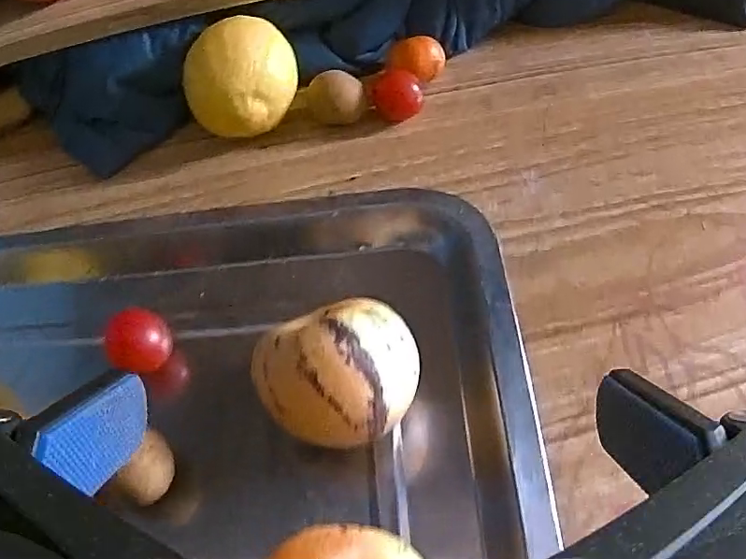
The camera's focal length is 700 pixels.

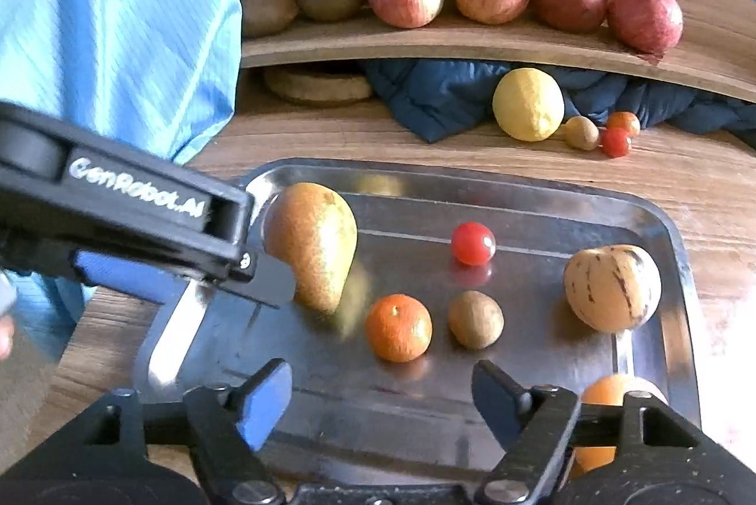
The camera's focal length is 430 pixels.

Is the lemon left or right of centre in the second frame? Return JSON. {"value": "right"}
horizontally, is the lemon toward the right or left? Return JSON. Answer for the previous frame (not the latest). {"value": "left"}
